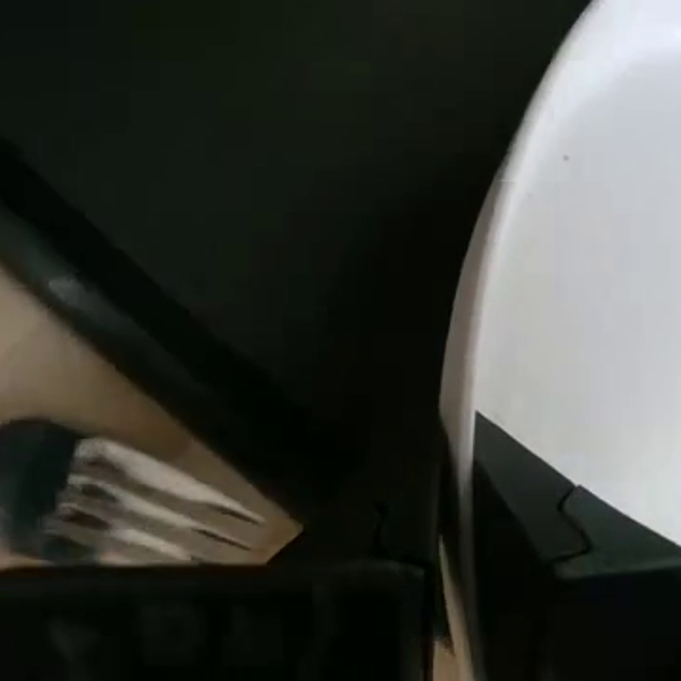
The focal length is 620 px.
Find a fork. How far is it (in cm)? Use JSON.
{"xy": [65, 498], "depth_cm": 13.3}
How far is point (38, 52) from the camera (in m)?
0.14
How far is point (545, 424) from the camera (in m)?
0.12
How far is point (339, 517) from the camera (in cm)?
6.8
